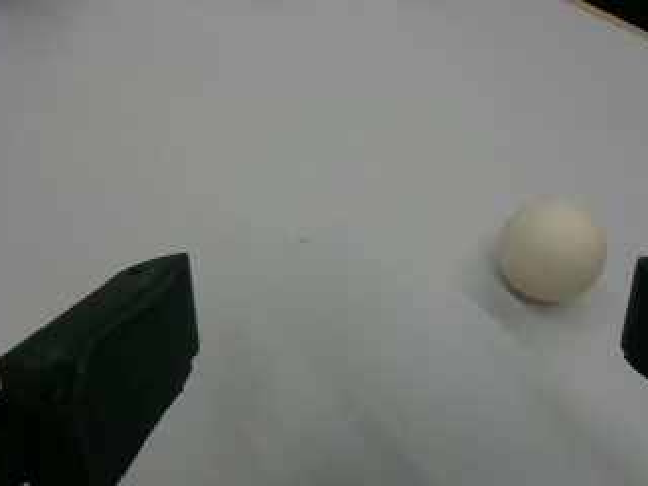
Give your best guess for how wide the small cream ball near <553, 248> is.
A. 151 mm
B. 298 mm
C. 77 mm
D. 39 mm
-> D
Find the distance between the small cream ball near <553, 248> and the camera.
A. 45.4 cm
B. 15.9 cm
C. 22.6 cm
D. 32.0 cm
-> B
